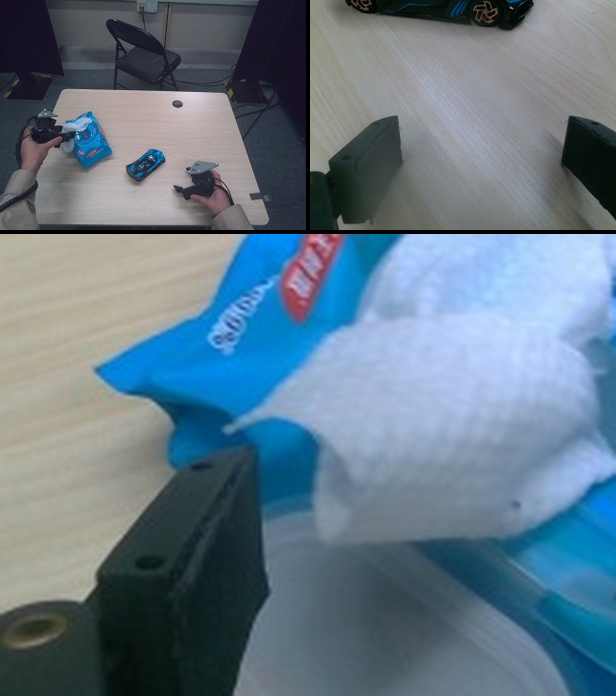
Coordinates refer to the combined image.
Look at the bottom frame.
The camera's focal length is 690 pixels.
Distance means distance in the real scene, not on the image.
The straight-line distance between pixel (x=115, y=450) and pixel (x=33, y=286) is 74 millimetres.
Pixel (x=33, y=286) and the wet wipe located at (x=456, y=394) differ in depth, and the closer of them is the wet wipe located at (x=456, y=394).
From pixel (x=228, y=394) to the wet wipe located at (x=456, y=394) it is 73 millimetres.
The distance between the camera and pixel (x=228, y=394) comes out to 164 millimetres.
